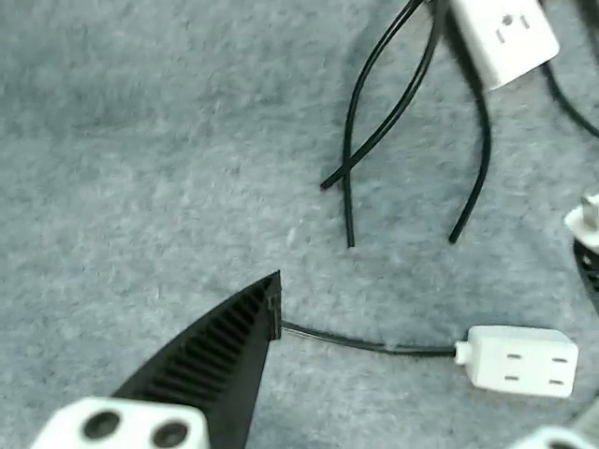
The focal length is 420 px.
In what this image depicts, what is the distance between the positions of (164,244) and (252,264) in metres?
0.050

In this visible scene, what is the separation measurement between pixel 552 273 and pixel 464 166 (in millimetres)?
73

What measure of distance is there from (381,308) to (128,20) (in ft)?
0.655

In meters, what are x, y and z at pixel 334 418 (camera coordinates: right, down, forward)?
(0.020, 0.111, 0.244)

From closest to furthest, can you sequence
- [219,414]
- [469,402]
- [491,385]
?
[219,414] → [491,385] → [469,402]

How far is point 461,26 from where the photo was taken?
0.198m

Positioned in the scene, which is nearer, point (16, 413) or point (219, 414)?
point (219, 414)

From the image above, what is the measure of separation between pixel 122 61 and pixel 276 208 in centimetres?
10.9

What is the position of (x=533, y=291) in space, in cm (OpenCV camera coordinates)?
(12.4, 3.5, 22.5)

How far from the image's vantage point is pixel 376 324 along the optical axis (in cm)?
23.3

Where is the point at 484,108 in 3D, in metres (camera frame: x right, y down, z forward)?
(0.091, -0.058, 0.208)

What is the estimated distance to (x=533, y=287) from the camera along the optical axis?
0.736 feet

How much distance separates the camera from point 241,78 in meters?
0.216

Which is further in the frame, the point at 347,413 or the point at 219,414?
the point at 347,413

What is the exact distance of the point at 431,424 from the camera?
240mm

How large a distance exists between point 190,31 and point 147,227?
10.5 centimetres

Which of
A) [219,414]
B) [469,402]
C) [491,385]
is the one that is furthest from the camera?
[469,402]

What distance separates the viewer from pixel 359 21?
20.8 centimetres

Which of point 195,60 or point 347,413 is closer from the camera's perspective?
point 195,60

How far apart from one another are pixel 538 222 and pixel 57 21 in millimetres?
268

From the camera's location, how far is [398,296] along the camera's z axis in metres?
0.230

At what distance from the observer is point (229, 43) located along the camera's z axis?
21.4 centimetres

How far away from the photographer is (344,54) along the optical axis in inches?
8.30
